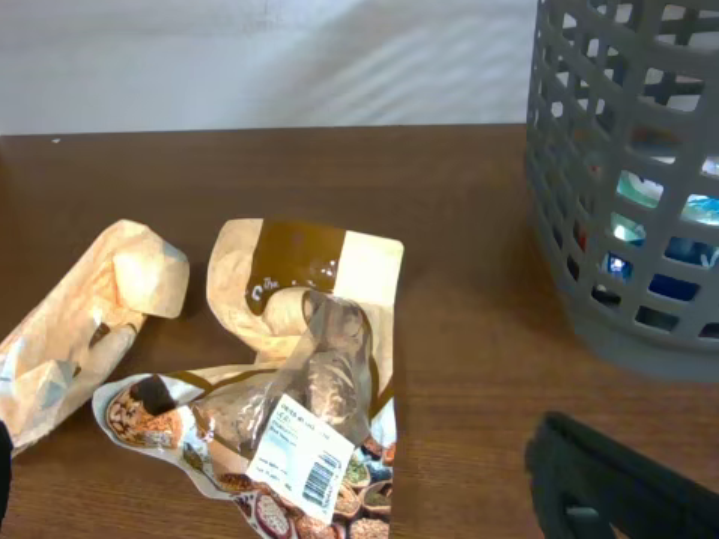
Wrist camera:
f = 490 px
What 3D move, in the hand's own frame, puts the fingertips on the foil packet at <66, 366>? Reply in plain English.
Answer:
It's 11.4 cm left, 8.5 cm down and 13.4 cm forward in the gripper's frame.
